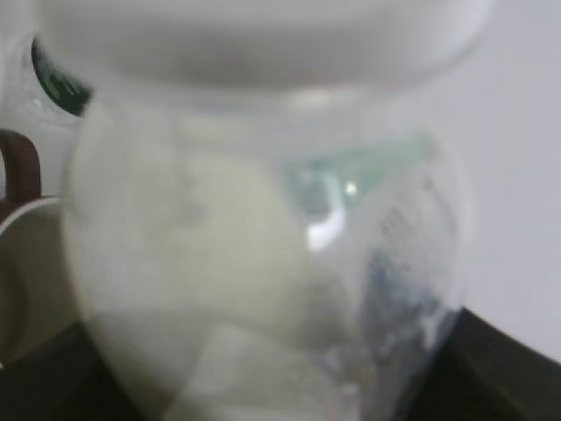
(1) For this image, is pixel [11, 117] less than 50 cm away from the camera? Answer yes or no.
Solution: yes
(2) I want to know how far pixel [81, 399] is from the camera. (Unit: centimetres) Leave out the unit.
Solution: 5.9
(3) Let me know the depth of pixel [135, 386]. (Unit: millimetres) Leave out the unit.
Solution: 76
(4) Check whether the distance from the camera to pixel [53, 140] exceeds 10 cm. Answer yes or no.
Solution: yes
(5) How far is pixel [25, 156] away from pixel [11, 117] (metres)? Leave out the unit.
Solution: 0.084
